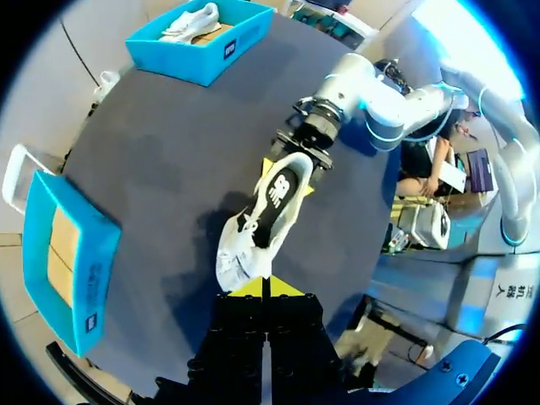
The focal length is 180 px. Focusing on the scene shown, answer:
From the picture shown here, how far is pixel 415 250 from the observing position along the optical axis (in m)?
0.636

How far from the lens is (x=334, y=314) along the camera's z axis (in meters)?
0.396

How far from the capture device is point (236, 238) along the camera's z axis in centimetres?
29.9

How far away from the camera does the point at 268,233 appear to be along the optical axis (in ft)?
1.149

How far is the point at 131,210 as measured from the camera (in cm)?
31.4

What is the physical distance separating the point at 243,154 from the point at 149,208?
0.783 ft

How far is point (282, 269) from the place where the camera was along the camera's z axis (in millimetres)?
380

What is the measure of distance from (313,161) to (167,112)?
36.7cm

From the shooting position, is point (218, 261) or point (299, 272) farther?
point (299, 272)

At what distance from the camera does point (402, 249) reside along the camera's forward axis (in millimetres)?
944

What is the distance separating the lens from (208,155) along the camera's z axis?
1.216 feet

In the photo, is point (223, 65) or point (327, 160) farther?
point (223, 65)

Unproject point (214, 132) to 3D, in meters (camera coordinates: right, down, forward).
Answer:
(-0.125, -0.160, 0.379)

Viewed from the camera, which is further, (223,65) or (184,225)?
(223,65)

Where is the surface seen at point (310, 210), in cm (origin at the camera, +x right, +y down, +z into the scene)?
(9.4, 1.9, 41.1)

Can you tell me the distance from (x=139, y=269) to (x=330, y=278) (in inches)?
17.78

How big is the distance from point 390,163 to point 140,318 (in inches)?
33.57

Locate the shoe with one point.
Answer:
(265, 213)
